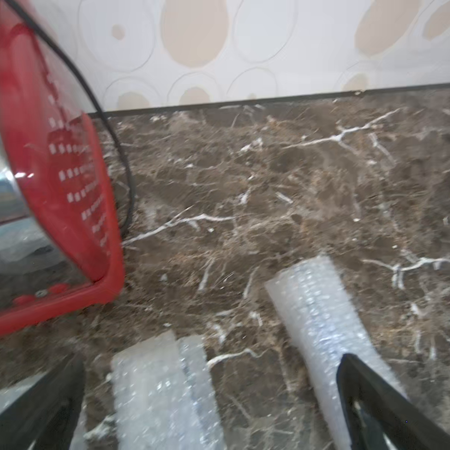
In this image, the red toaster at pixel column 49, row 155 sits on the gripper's left.
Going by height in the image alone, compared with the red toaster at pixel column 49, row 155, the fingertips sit lower.
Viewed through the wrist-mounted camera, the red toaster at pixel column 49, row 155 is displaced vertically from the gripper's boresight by 0.052m up.
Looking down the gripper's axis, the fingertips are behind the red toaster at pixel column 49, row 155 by 0.103m.
